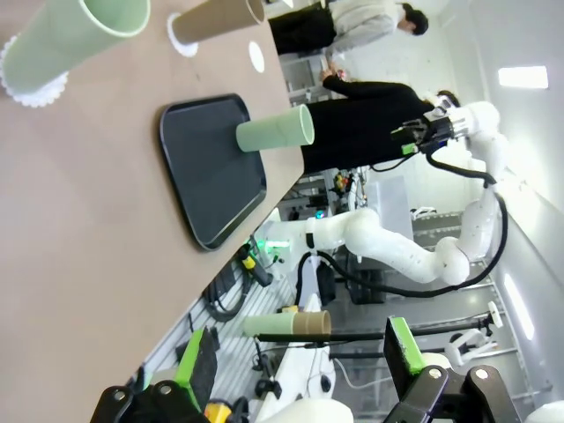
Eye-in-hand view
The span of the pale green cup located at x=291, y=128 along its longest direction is 16.8 cm.
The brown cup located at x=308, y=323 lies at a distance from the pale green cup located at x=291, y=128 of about 51.3 cm.
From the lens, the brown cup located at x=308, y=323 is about 83.7 cm away.
